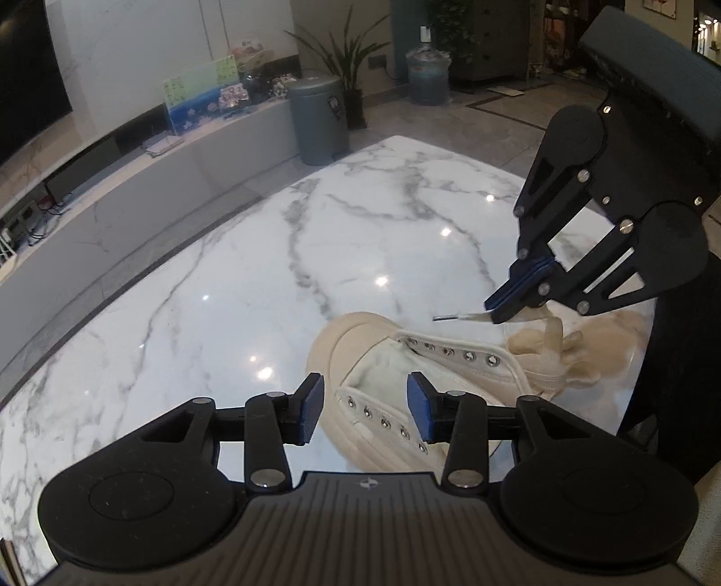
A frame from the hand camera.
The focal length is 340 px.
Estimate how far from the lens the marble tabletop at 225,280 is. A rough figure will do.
16 in
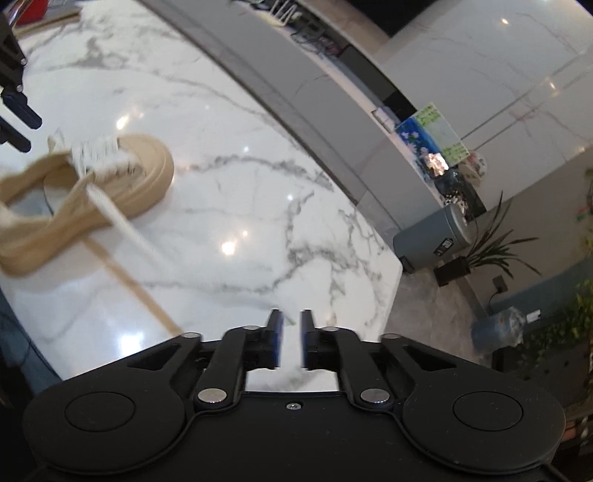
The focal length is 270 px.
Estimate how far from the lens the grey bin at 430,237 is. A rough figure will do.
50 in
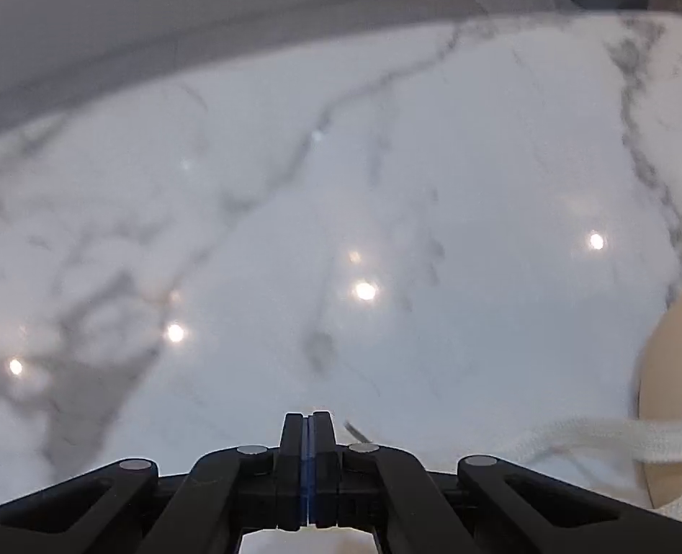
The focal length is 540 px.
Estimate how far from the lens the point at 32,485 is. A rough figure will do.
9 in
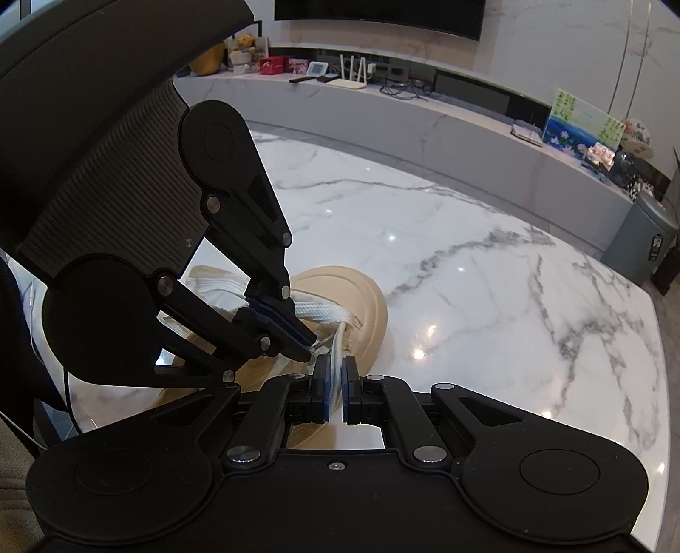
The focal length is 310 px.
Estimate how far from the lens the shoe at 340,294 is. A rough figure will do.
10 in
